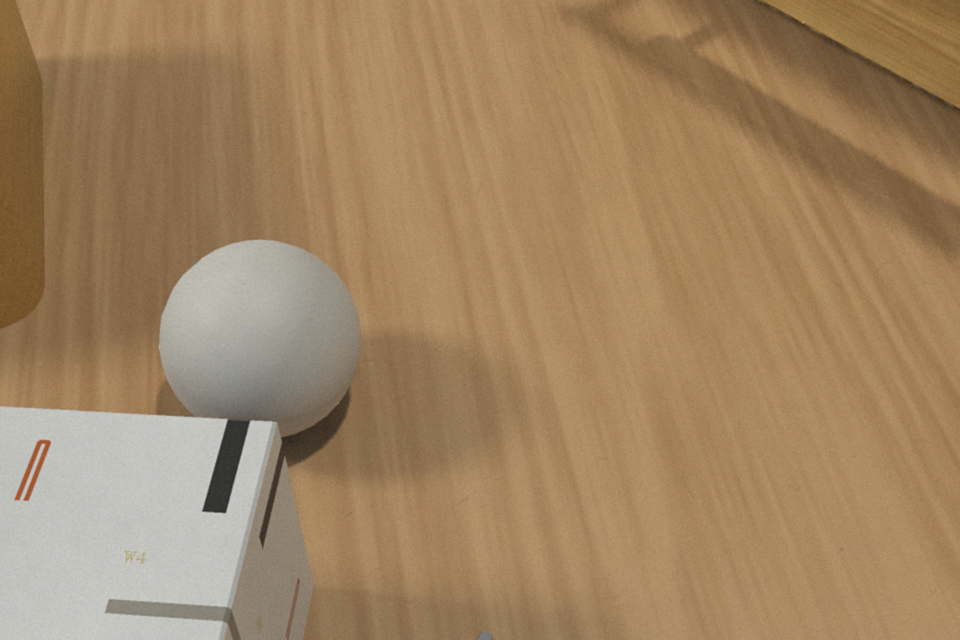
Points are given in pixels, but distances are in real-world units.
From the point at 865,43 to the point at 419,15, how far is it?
0.163 meters

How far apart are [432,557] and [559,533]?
0.109 ft

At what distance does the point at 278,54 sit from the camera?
47.9cm

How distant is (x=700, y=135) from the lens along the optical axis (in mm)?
442

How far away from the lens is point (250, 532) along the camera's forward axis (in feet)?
0.850

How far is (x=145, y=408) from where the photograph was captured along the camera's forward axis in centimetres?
36.7

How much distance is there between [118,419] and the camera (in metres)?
0.278

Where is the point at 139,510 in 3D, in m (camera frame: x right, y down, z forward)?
(-0.069, 0.038, 0.262)

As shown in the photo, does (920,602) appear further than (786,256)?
No

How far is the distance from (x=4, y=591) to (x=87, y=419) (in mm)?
42

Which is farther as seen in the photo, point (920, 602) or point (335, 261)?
point (335, 261)

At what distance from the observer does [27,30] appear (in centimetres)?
49.3

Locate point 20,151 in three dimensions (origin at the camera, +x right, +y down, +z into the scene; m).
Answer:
(-0.142, -0.052, 0.403)

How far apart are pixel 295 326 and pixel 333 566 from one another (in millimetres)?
62

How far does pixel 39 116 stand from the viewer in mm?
450

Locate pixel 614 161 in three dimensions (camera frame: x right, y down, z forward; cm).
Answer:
(4.5, -5.3, 43.4)

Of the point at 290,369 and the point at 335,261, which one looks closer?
the point at 290,369

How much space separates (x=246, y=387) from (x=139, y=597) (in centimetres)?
8.4

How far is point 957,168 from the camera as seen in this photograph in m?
0.427

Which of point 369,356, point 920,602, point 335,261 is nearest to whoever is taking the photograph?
point 920,602

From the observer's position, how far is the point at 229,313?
322mm

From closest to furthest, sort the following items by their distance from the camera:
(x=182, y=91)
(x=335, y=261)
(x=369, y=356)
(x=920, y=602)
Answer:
(x=920, y=602), (x=369, y=356), (x=335, y=261), (x=182, y=91)

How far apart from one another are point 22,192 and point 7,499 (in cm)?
15.5
